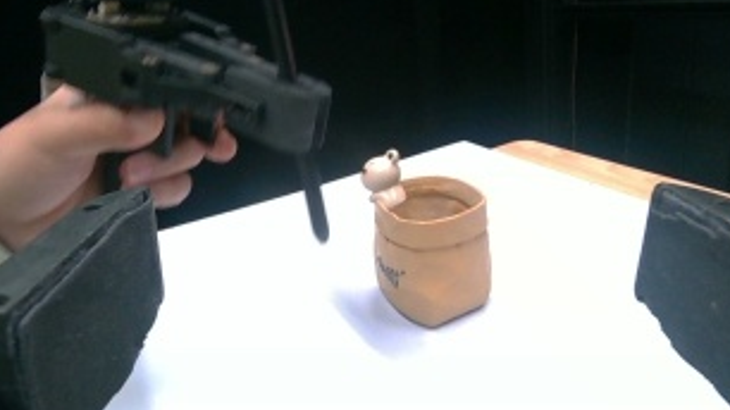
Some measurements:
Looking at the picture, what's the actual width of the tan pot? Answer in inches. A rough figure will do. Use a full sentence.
The tan pot is roughly 3 inches across.
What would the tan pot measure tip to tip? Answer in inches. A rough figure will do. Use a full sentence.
The object referred to as the tan pot is roughly 4 inches long.
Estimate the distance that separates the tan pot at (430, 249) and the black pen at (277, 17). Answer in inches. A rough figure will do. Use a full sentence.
The 3D distance between the tan pot and the black pen comes to 7 inches.
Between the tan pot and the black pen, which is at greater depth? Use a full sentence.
Of the tan pot and the black pen, the one with the larger depth is the tan pot.
